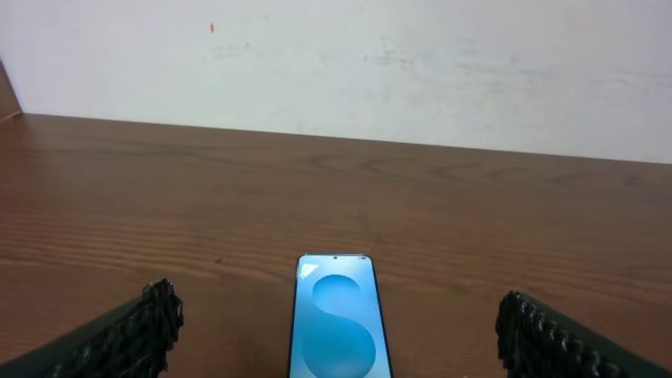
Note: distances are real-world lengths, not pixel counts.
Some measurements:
Prompt: Find the distance between the spot at pixel <28, 63> and the spot at pixel <540, 118>. A rough figure will do.
Response: About 87 centimeters apart.

Prompt: Which object has the greater depth, the spot at pixel <123, 295> or the spot at pixel <481, 81>?
Response: My answer is the spot at pixel <481, 81>.

Prompt: Is the spot at pixel <574, 192> less than 40 centimeters from the camera?
Response: no

Prompt: Check which of the spot at pixel <7, 264> and the spot at pixel <28, 63> is farther from the camera.
Response: The spot at pixel <28, 63> is farther.

Prompt: Roughly how far is the spot at pixel <7, 264> from the spot at pixel <332, 341> in the actual scene? A rough figure will do.
Response: Around 30 centimeters.

Prompt: Which has the larger depth value, the spot at pixel <540, 118> or the spot at pixel <332, 341>?
Response: It would be the spot at pixel <540, 118>.

Prompt: I'm wondering how far the spot at pixel <481, 81> is from the spot at pixel <574, 192>. A rough figure will do.
Response: Approximately 23 centimeters.

